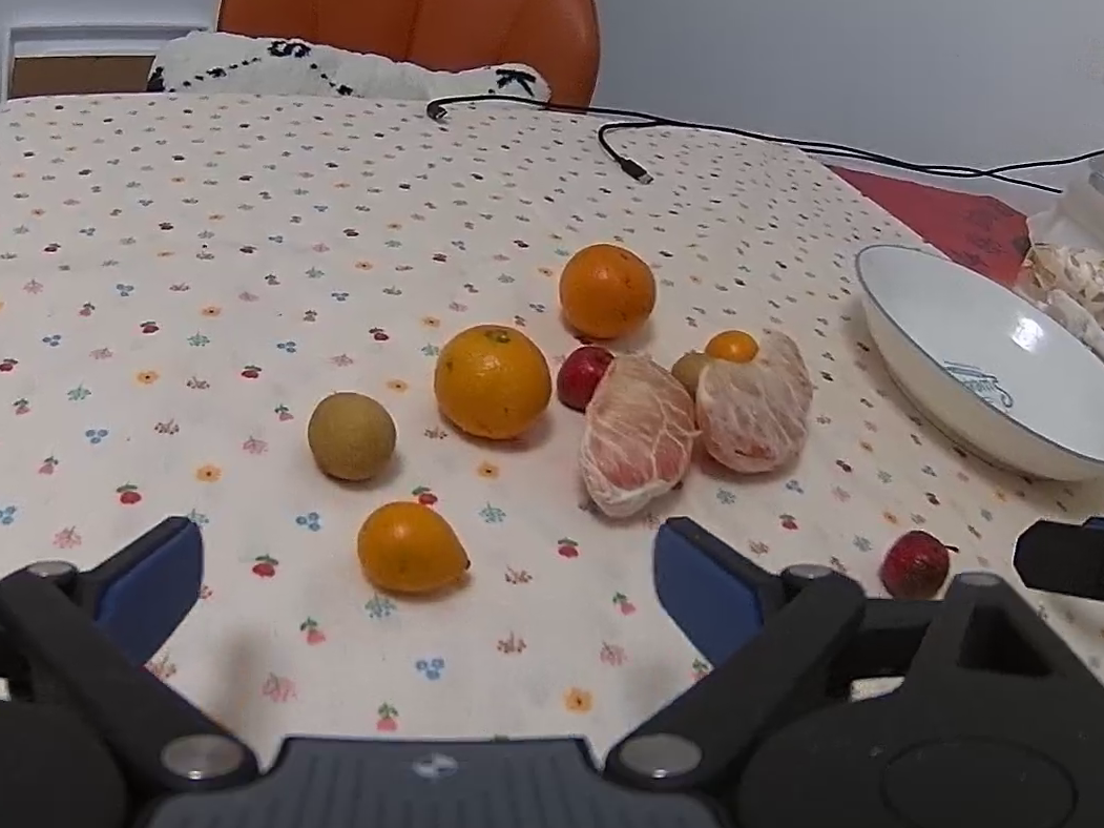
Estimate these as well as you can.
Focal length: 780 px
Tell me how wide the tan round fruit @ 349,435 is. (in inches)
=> ~1.1 in.
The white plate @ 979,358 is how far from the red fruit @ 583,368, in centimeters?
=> ~29.7 cm.
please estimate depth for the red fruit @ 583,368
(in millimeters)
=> ~285 mm.
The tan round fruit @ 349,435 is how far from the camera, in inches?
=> ~9.0 in.
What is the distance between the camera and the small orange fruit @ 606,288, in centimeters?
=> ~31.8 cm.
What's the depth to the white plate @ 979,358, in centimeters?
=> ~39.3 cm.
